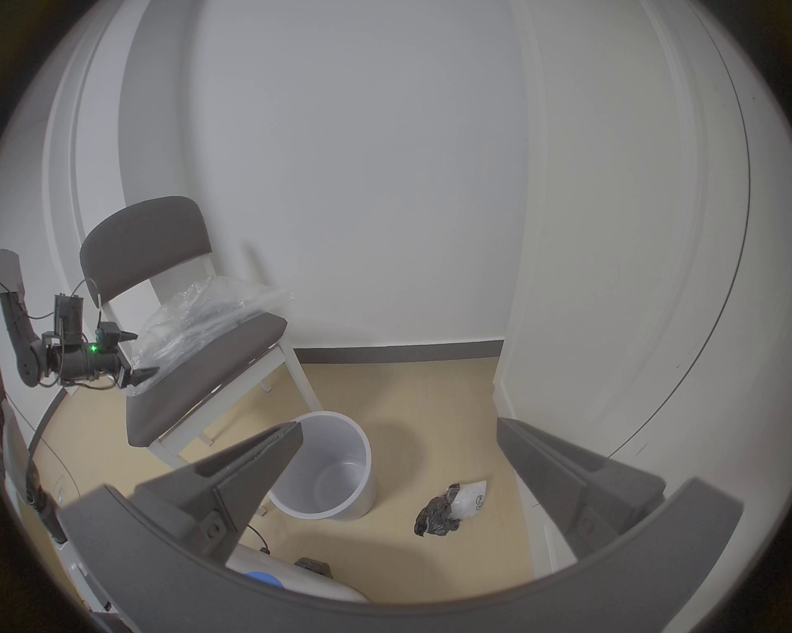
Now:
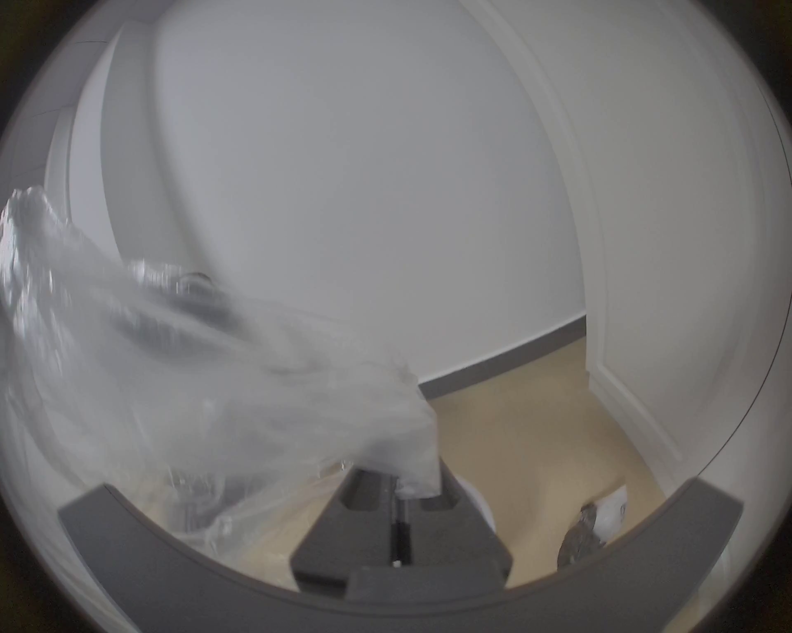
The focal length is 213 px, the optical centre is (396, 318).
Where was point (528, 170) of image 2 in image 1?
[512, 204]
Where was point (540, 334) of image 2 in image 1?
[470, 340]
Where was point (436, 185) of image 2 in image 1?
[425, 188]
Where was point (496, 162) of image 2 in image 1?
[486, 187]
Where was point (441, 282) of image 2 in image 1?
[400, 270]
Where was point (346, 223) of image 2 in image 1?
[336, 192]
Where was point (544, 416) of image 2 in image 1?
[447, 406]
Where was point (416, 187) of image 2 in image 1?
[407, 183]
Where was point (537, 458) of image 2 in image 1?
[429, 436]
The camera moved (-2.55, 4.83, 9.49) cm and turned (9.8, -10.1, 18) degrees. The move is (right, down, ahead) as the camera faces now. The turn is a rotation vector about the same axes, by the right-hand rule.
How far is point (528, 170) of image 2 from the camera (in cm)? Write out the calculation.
Match in image 1: (512, 204)
Lens distortion: too large to triangulate
Depth ≈ 44.7 cm
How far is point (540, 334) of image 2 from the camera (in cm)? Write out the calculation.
Match in image 1: (470, 340)
Lens distortion: too large to triangulate
Depth ≈ 64.4 cm
